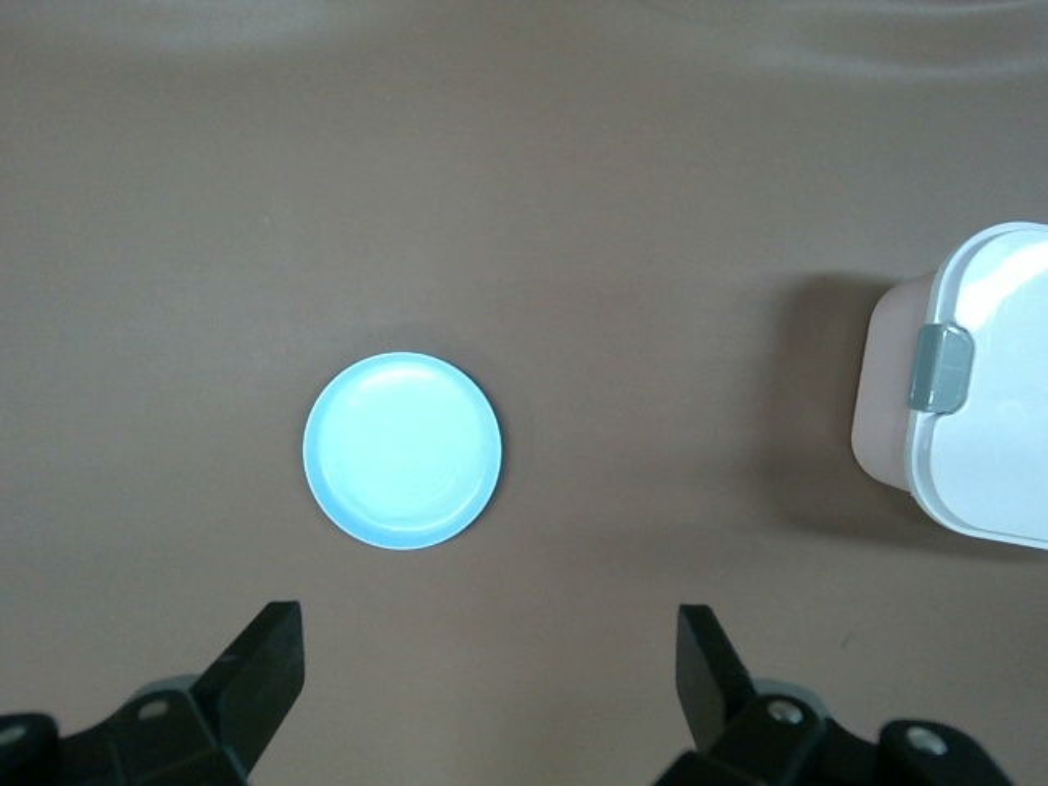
<question>how wide would u say the light blue plate at (402, 446) is
Options: 11.1 centimeters | 18.5 centimeters</question>
<answer>18.5 centimeters</answer>
<question>Depth estimate for the light blue plate at (402, 446), please.
Options: 61.0 centimeters | 40.9 centimeters | 91.0 centimeters | 135.8 centimeters</question>
<answer>61.0 centimeters</answer>
